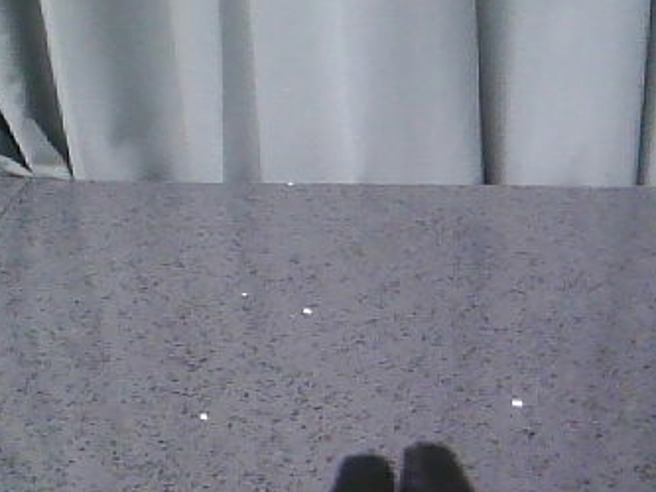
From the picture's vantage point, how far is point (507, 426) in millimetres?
459

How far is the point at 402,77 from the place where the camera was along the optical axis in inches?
25.65

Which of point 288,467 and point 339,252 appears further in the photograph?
point 339,252

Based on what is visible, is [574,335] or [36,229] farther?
[36,229]

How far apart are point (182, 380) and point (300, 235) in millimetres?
160

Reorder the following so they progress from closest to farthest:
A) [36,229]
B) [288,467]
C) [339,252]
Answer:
1. [288,467]
2. [339,252]
3. [36,229]

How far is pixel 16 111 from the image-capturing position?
2.238ft

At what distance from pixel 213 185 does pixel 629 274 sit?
297 millimetres

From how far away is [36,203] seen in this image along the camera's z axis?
679 millimetres

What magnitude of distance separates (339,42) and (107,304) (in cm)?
23.3

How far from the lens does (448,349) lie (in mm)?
516

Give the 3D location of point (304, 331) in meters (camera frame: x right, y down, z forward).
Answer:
(-0.013, 0.047, 0.534)

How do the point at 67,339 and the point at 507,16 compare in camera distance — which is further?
the point at 507,16

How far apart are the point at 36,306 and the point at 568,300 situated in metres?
0.305

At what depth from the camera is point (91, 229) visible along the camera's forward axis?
646mm

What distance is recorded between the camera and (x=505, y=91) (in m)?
0.666

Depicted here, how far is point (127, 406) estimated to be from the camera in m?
0.485

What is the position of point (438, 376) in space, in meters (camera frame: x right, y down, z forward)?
(0.057, 0.068, 0.494)

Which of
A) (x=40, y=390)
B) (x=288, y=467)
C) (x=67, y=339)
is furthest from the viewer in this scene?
(x=67, y=339)

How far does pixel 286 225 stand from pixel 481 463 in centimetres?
25.6

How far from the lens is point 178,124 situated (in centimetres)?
70.8

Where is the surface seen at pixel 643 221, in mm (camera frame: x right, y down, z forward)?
(210, -17, 631)

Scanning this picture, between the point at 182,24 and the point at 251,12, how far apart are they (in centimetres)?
4.8
